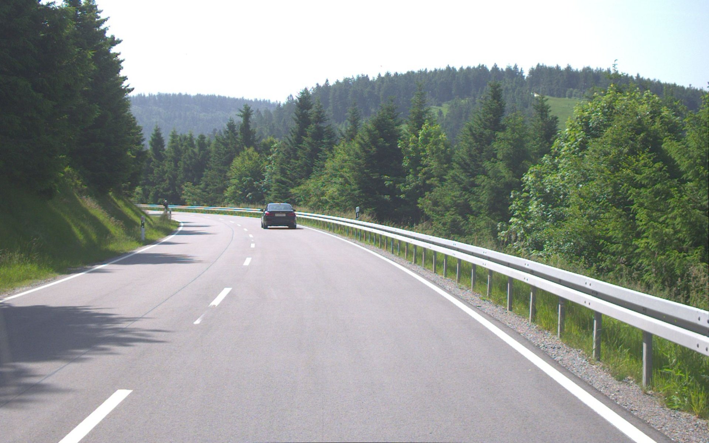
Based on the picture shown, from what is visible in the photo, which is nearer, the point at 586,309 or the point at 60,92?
the point at 586,309

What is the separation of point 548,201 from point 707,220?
20.4m

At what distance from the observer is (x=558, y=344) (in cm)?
1428

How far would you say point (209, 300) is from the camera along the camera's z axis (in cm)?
1956

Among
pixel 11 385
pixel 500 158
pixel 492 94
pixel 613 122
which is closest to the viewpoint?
pixel 11 385

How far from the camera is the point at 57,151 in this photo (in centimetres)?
3809

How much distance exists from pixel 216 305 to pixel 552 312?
5.22 meters

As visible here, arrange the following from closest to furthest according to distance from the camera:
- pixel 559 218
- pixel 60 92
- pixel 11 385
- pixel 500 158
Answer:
1. pixel 11 385
2. pixel 60 92
3. pixel 559 218
4. pixel 500 158

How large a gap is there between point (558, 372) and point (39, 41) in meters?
29.6

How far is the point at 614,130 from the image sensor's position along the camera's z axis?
39.6 meters

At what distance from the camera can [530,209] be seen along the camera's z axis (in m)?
44.9

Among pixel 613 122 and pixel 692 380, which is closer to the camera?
pixel 692 380

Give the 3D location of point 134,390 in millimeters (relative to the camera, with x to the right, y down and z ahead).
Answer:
(-1777, 1409, 10346)

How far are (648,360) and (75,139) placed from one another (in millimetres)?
31829

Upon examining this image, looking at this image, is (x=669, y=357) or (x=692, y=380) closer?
(x=692, y=380)

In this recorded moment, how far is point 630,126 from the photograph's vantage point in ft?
128

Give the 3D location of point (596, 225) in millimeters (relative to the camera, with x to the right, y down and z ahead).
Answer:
(7123, 250, 36945)

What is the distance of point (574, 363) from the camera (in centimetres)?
1242

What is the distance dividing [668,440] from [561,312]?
772cm

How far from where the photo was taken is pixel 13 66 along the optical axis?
3776cm

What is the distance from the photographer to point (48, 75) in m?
39.3

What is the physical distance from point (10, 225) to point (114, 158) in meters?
34.9

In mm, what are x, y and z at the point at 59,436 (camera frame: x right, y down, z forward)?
(-1934, 1443, 8354)
